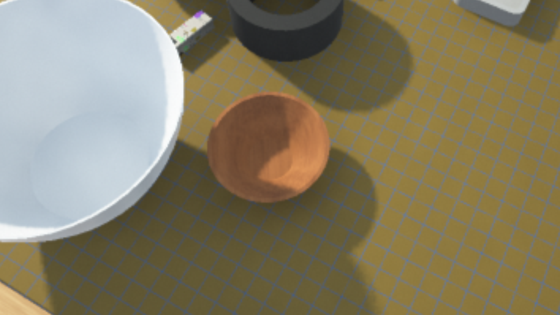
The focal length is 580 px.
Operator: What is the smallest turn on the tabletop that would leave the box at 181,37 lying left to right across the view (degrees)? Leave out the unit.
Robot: 46
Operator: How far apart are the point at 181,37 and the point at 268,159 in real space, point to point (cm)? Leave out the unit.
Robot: 14.6
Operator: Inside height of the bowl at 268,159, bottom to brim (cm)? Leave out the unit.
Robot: 2.8
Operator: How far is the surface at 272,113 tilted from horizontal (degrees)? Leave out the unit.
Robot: 46
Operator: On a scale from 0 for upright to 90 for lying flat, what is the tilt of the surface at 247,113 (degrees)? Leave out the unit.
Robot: 44
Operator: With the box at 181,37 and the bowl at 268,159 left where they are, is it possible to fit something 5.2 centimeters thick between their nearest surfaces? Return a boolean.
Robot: true
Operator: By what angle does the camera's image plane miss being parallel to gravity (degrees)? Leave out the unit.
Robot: 65
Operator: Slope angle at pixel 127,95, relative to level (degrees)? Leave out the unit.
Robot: 59
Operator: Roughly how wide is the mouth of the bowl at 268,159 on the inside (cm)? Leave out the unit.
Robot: 9.2
